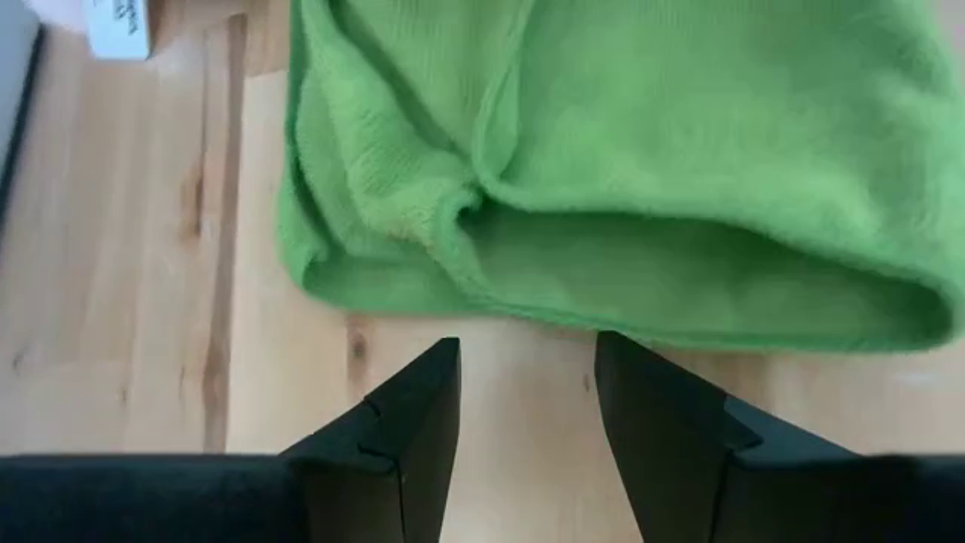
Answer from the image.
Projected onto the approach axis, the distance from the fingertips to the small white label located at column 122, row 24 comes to 13.8 cm.
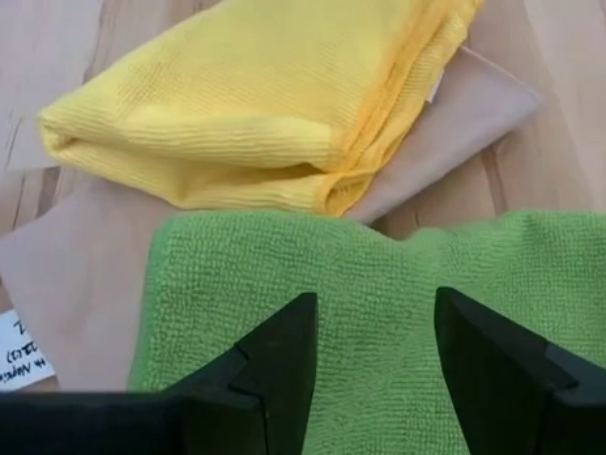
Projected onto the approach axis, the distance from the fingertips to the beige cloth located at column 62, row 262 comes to 9.6 cm.
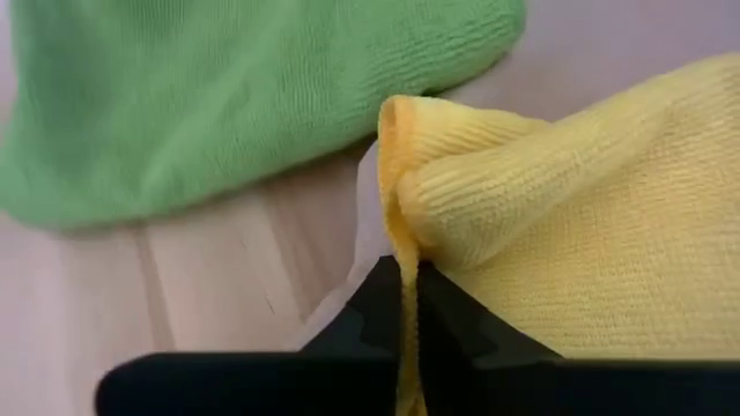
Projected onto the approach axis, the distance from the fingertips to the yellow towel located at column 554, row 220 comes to 1.5 cm.
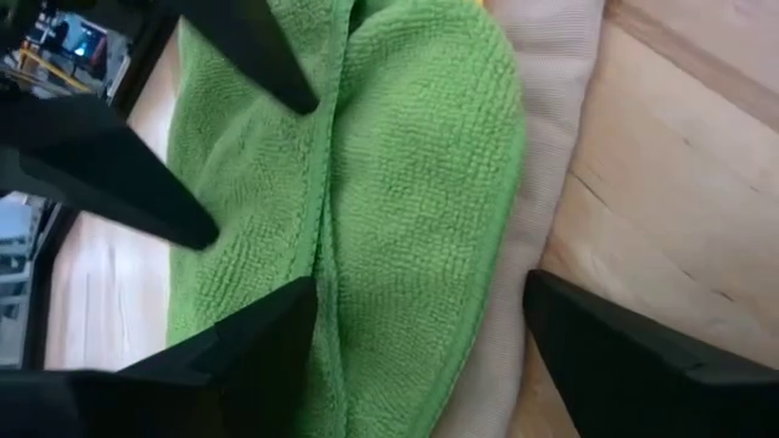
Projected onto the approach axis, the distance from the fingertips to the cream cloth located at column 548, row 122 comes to 2.5 cm.
